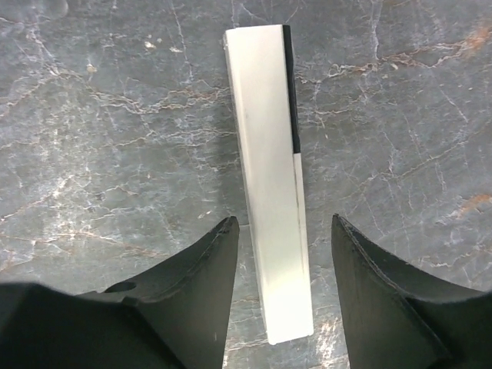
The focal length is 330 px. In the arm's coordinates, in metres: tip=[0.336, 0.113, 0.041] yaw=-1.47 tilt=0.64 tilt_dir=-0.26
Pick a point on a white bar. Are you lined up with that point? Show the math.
White bar: pixel (271, 167)
Where the gripper would land if lowered straight down: (284, 223)
Error right in the picture ≈ -0.005 m
Error up in the picture ≈ 0.026 m
Picture right, in the arm's axes = (cos(yaw), sin(yaw)) = (cos(-1.47), sin(-1.47)) = (0.101, -0.995)
Picture up, in the arm's axes = (-sin(yaw), cos(yaw)) = (0.995, 0.101)
Move = error right × picture right + error up × picture up = -0.005 × (0.101, -0.995) + 0.026 × (0.995, 0.101) = (0.025, 0.008) m
New position = tip + move = (0.336, 0.113) + (0.025, 0.008) = (0.361, 0.121) m
Length of the move = √(0.025² + 0.008²) = 0.026 m
Lined up (within 0.02 m)? 0.026 ≥ 0.02, so no
